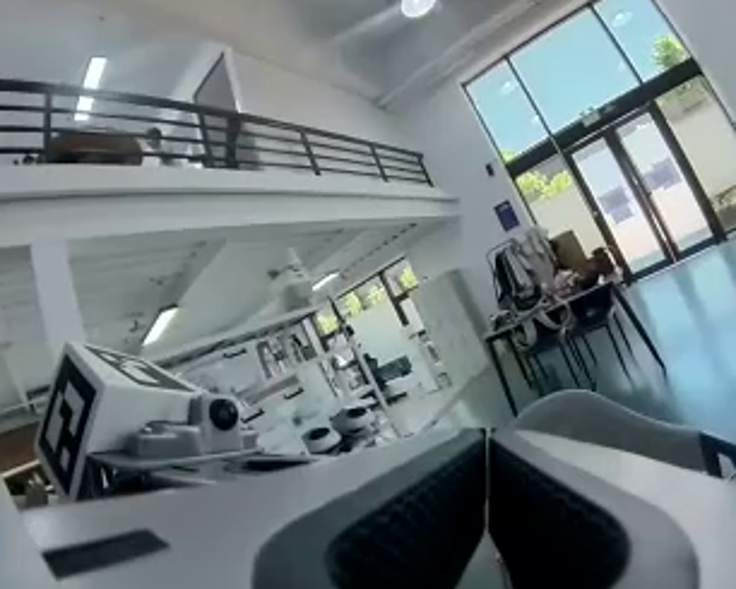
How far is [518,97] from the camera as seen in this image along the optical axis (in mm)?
4774

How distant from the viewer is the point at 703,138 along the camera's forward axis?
3.36 m

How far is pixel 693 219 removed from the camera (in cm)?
376.2

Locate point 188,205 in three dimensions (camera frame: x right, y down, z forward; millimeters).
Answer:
(-1343, -617, 2676)

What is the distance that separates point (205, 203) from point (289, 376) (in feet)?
4.73

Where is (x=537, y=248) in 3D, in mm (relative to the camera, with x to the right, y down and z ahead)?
(2362, -634, 4672)

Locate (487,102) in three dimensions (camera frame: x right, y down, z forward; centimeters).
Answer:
(175.9, -310.8, 507.7)

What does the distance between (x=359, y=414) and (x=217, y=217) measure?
1.99 metres

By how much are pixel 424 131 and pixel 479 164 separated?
1.16m

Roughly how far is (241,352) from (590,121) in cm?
531.0

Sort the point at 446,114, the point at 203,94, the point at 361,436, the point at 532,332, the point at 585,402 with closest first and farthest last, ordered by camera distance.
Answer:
the point at 585,402 → the point at 532,332 → the point at 361,436 → the point at 203,94 → the point at 446,114

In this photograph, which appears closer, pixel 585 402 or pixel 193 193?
pixel 585 402

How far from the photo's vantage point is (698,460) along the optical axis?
1.641 ft

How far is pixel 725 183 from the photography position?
3300 mm

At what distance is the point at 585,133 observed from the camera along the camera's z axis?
171.69 inches

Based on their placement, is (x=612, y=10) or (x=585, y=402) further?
(x=612, y=10)

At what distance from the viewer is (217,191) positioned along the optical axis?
2804 mm

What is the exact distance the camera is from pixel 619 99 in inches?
154.98

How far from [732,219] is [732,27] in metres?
2.90

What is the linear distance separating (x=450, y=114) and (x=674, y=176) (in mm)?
3736

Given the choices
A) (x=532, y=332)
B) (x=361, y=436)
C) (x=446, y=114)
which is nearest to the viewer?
(x=532, y=332)

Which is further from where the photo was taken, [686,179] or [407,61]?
[407,61]

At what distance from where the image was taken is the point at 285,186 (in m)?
3.27
